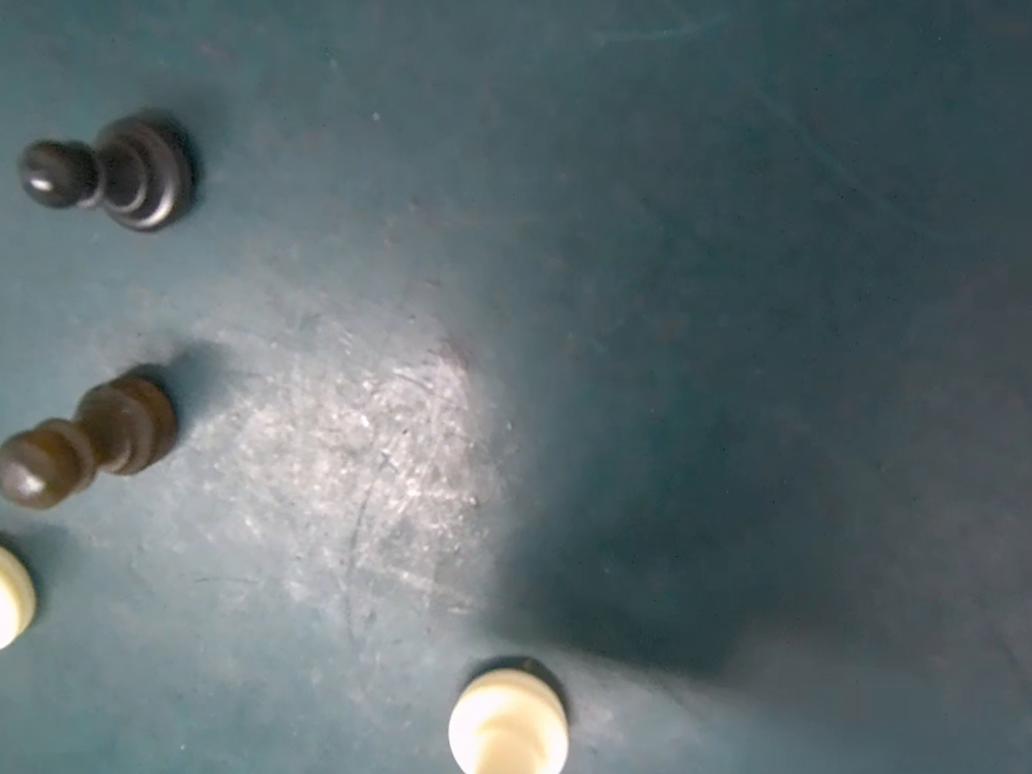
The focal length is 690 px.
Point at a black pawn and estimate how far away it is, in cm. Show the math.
Location: (127, 176)
Edges: (37, 202), (190, 160)
Span in pixels = √((190 - 37)² + (202 - 160)²) = 159 px
Real span ≈ 2.2 cm
Depth = focal length × real span / span in pixels = 690 × 2.2 / 159 = 9.5 cm
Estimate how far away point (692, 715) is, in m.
0.122
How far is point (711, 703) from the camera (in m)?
0.121
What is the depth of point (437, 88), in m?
0.101
